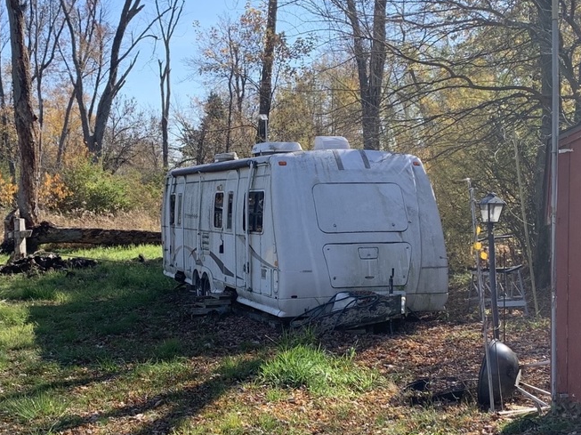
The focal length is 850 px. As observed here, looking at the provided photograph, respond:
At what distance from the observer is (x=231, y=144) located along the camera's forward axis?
38.1m

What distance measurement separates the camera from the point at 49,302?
15036mm

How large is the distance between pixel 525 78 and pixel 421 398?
7.40m

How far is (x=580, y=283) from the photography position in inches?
289

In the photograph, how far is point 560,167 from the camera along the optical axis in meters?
7.67

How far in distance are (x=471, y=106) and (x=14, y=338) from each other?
824cm

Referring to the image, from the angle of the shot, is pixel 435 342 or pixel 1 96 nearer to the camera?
pixel 435 342

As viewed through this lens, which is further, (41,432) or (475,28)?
(475,28)

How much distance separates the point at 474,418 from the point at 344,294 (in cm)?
405

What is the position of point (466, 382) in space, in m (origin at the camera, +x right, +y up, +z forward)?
(1.83, -1.72, 8.78)

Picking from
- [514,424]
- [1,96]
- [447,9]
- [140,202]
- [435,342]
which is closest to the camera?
[514,424]

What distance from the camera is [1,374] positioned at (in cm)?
956

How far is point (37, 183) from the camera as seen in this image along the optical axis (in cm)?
2065

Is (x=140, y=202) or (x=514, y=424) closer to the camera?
(x=514, y=424)

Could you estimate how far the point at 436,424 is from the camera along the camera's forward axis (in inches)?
288

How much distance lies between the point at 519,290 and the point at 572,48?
147 inches

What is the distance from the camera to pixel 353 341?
11.0m

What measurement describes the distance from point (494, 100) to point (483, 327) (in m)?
5.36

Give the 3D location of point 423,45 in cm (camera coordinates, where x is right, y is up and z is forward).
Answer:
(208, 265, 1368)

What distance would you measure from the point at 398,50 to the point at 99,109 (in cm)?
2540

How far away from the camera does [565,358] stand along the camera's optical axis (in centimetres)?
751

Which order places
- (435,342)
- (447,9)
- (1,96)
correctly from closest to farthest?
(435,342), (447,9), (1,96)

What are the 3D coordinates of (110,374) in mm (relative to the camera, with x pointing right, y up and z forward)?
(-2056, -1792, 9572)
